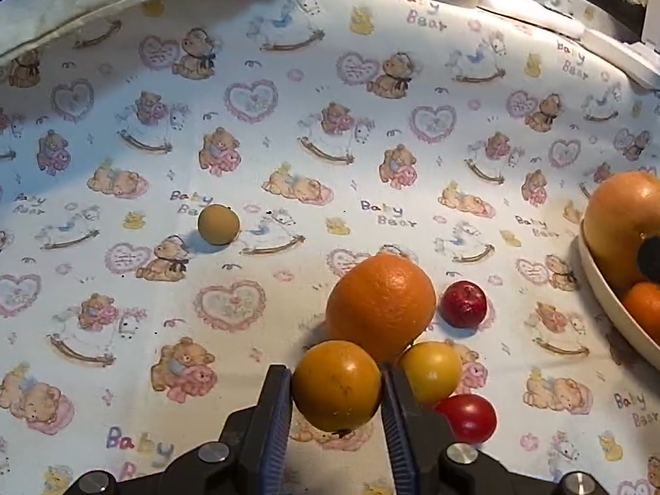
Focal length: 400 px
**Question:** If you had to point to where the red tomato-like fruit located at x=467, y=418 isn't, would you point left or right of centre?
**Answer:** left

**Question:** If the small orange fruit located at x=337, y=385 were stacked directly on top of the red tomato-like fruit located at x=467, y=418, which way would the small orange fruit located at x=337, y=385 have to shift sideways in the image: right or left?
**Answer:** right

